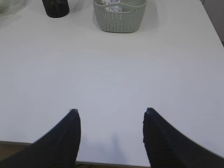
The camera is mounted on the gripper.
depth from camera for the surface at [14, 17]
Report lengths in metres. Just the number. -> 0.582
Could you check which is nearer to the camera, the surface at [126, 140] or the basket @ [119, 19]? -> surface at [126, 140]
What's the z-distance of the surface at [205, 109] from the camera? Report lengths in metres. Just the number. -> 0.360
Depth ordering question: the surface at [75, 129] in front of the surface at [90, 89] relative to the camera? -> yes
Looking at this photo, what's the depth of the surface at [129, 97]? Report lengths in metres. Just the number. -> 0.380
